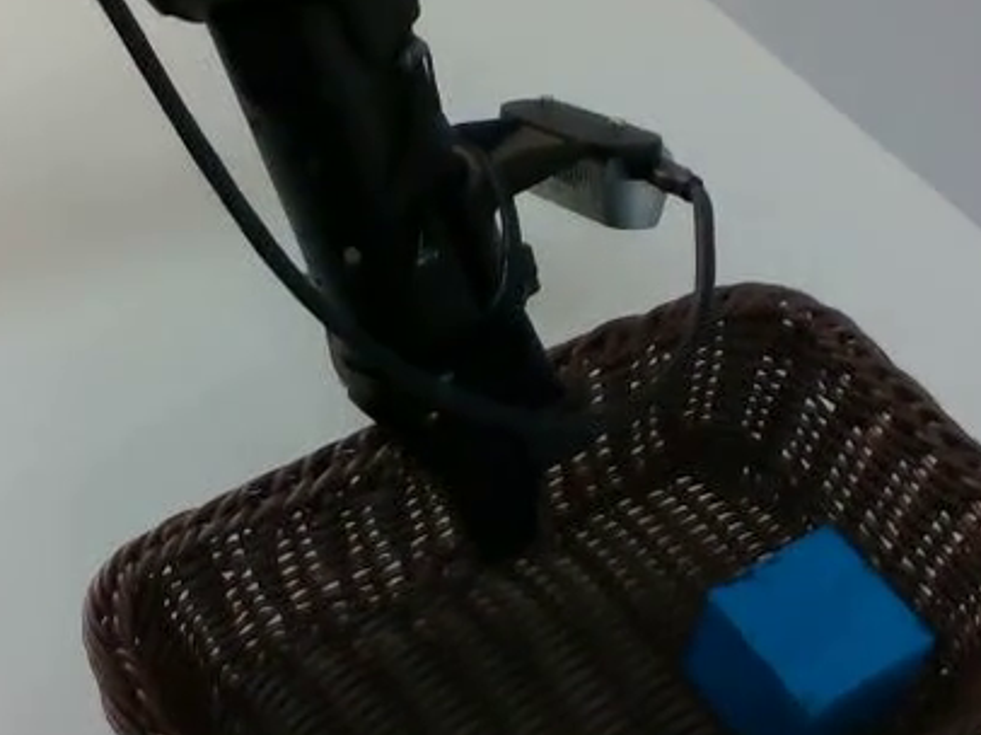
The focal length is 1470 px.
<question>How wide does the blue cube measure? (in centimetres)</question>
<answer>7.2</answer>
<question>Please report the distance between the lens and the blue cube. (in centimetres)</question>
<answer>46.9</answer>
